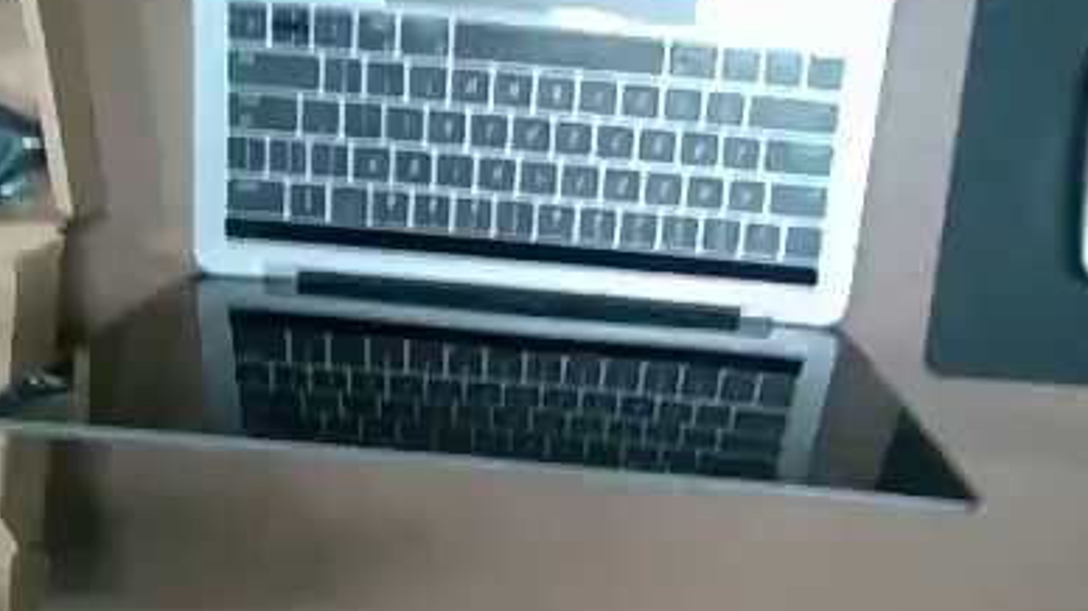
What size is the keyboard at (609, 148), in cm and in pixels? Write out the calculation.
Physical size: about 27.3 cm
Opposite edges: (227, 117), (831, 166)
Size in the image = sqrt((831 - 227)^2 + (166 - 117)^2) = 606 px
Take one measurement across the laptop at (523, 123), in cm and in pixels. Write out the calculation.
Physical size: about 30.4 cm
Opposite edges: (194, 95), (868, 153)
Size in the image = sqrt((868 - 194)^2 + (153 - 95)^2) = 676 px
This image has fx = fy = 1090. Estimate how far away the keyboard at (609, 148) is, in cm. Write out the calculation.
Distance = focal length * physical size / size in the image = 1090 * 27.3 / 606 = 49.1 cm
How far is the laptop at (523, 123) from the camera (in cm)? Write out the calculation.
Distance = focal length * physical size / size in the image = 1090 * 30.4 / 676 = 49.0 cm
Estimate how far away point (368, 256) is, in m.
0.502
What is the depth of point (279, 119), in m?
0.487
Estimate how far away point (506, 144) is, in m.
0.488
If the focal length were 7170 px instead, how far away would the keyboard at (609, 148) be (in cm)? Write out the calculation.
Distance = focal length * physical size / size in the image = 7170 * 27.3 / 606 = 323.0 cm
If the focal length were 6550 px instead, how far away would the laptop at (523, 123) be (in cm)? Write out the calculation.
Distance = focal length * physical size / size in the image = 6550 * 30.4 / 676 = 294.6 cm
